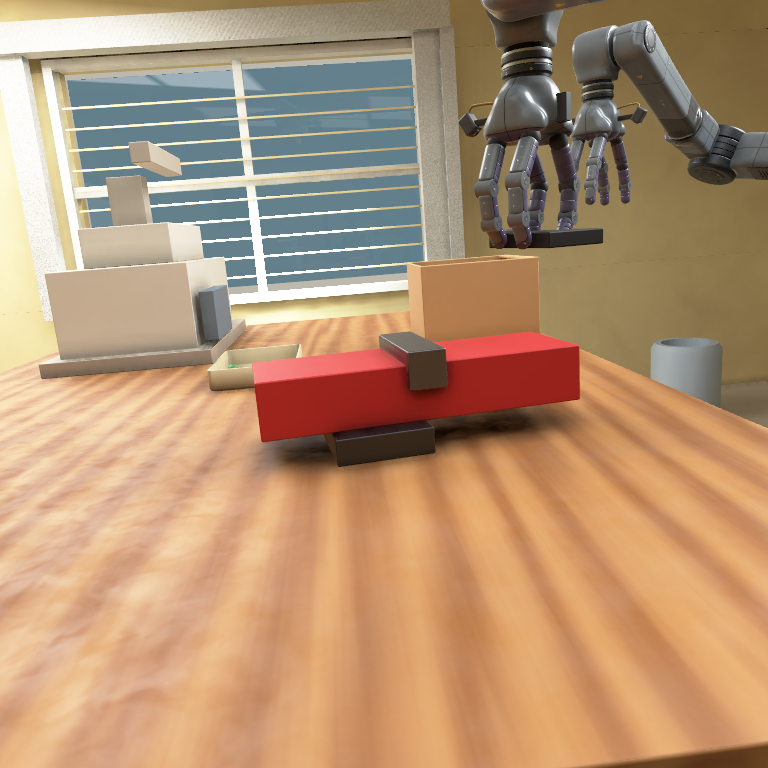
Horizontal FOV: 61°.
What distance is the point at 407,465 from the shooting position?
2.066 feet

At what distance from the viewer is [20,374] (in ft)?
4.41

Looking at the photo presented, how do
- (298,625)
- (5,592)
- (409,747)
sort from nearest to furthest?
(409,747)
(298,625)
(5,592)

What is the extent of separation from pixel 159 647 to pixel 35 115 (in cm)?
396.8

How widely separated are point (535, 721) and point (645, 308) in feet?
13.92

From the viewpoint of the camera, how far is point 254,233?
384.9cm

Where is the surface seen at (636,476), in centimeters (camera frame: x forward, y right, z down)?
(55.9, 21.6, 7.9)

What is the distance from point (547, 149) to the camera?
3.91m

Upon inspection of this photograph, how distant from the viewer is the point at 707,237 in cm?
410.6

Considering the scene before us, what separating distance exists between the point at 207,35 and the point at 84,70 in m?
0.76

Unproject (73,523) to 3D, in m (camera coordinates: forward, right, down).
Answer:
(0.553, -0.263, 0.118)

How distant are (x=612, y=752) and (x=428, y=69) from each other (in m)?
3.85

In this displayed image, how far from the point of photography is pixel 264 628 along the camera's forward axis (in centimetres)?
37.9

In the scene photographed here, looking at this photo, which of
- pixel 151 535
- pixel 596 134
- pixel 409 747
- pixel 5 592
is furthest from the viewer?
pixel 596 134

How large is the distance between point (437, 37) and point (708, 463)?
141.63 inches

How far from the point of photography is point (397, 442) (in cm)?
64.6

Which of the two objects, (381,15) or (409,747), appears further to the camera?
(381,15)

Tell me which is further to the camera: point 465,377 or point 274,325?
point 274,325

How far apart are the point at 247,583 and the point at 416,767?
193mm

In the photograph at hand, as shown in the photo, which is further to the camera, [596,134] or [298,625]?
[596,134]

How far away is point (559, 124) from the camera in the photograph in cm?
77.7

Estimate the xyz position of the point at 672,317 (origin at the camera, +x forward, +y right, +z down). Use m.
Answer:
(4.197, 1.853, -0.427)

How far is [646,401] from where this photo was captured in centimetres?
78.4
